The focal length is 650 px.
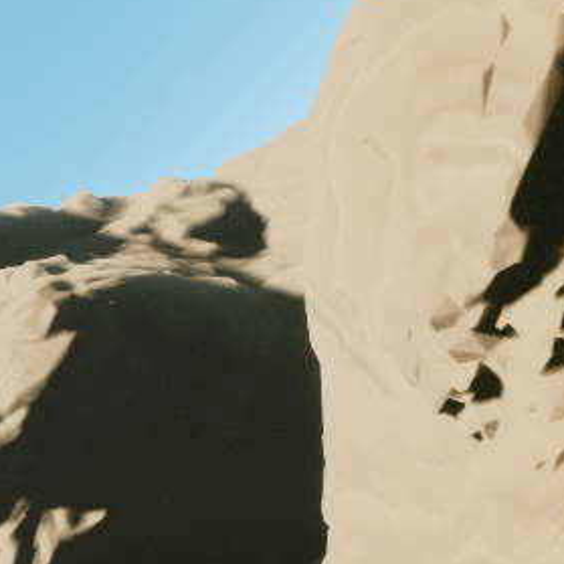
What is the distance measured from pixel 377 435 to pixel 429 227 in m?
10.3

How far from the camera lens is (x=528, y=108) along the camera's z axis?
16200 mm

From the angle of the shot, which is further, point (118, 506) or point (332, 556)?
point (118, 506)

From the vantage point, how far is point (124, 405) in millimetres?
53038

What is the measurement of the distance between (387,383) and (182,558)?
3112cm

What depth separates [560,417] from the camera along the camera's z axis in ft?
61.3

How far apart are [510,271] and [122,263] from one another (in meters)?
53.3

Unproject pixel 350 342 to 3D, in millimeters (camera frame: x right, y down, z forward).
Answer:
(2341, 2222, 25584)

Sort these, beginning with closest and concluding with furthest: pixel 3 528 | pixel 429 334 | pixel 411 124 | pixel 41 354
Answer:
pixel 411 124, pixel 429 334, pixel 3 528, pixel 41 354

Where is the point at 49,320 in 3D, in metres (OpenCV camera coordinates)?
(-19.42, 3.19, 51.31)

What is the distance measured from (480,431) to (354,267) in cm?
623

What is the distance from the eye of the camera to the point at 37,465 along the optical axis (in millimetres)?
45989

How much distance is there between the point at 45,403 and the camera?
4736 cm

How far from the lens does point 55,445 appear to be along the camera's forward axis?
47.3 meters

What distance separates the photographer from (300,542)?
50.8 meters

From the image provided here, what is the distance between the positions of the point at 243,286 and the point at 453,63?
55.4 m

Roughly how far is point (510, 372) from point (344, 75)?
10.8 meters

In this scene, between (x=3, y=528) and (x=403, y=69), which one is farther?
(x=3, y=528)

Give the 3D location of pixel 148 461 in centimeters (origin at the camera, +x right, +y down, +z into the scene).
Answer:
(-1072, 1401, 5041)

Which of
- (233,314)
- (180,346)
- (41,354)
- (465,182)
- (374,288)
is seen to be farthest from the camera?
(233,314)

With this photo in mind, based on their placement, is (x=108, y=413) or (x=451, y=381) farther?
(x=108, y=413)

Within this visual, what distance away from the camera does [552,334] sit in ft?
58.2

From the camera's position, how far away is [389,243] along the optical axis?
20.0 metres
